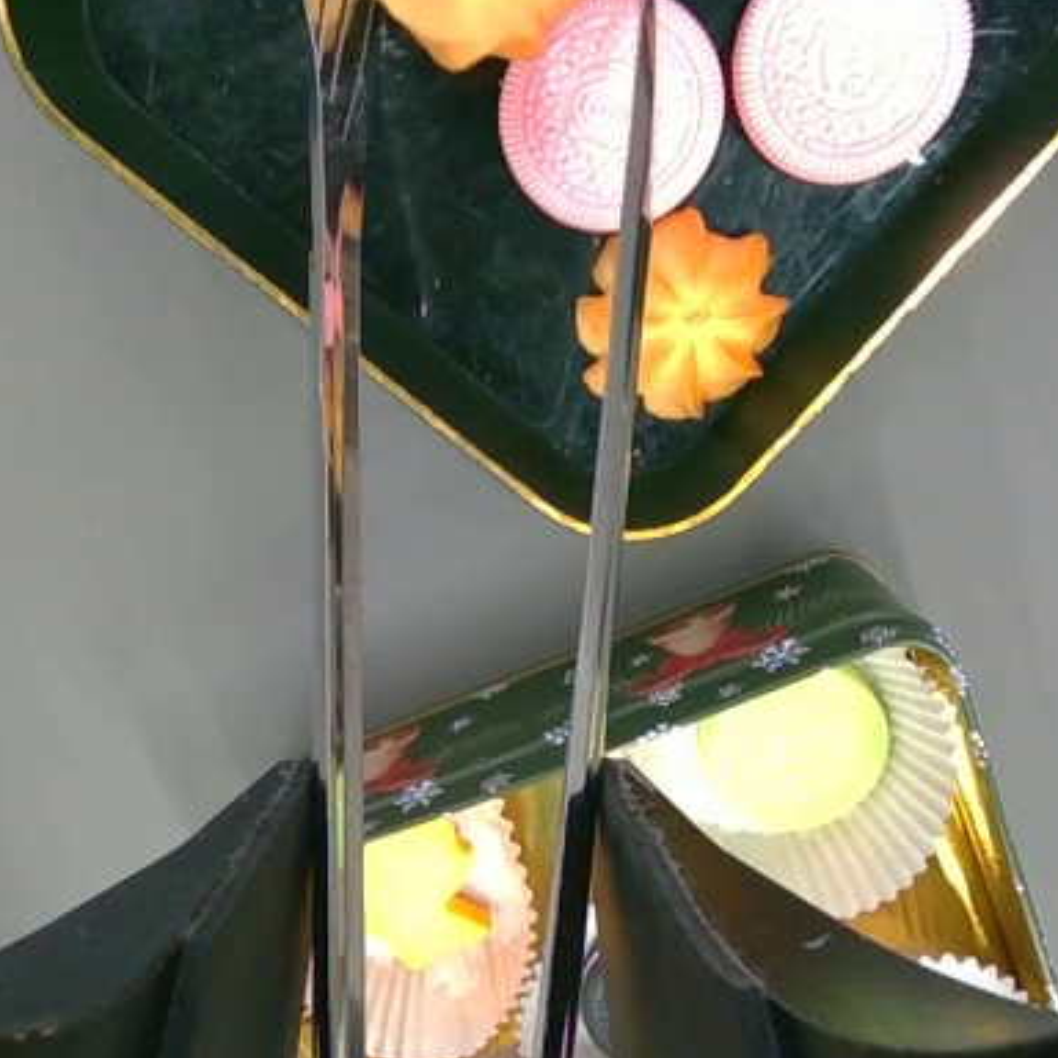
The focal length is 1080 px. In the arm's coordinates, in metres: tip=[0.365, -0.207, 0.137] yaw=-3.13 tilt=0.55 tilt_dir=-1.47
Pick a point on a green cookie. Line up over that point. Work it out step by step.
Green cookie: pixel (792, 756)
Spot straight below the gripper: (487, 572)
Gap right in the picture ≈ 0.074 m
Gap up in the picture ≈ -0.041 m
Picture right, in the arm's axes = (cos(yaw), sin(yaw)) = (cos(-3.13), sin(-3.13)) = (-1.000, -0.012)
Picture up, in the arm's axes = (-sin(yaw), cos(yaw)) = (0.012, -1.000)
Move = gap right × picture right + gap up × picture up = 0.074 × (-1.000, -0.012) + (-0.041) × (0.012, -1.000) = (-0.074, 0.040) m
New position = tip + move = (0.365, -0.207) + (-0.074, 0.040) = (0.291, -0.167) m
Length of the move = √((-0.074)² + 0.040²) = 0.084 m
Already lined up (within 0.02 m)? 0.084 ≥ 0.02, so no
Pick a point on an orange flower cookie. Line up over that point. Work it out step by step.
Orange flower cookie: pixel (681, 315)
Spot straight below the gripper: (487, 572)
Gap right in the picture ≈ 0.042 m
Gap up in the picture ≈ 0.061 m
Picture right, in the arm's axes = (cos(yaw), sin(yaw)) = (cos(-3.13), sin(-3.13)) = (-1.000, -0.012)
Picture up, in the arm's axes = (-sin(yaw), cos(yaw)) = (0.012, -1.000)
Move = gap right × picture right + gap up × picture up = 0.042 × (-1.000, -0.012) + 0.061 × (0.012, -1.000) = (-0.041, -0.062) m
New position = tip + move = (0.365, -0.207) + (-0.041, -0.062) = (0.324, -0.269) m
Length of the move = √((-0.041)² + (-0.062)²) = 0.074 m
Already lined up (within 0.02 m)? 0.074 ≥ 0.02, so no
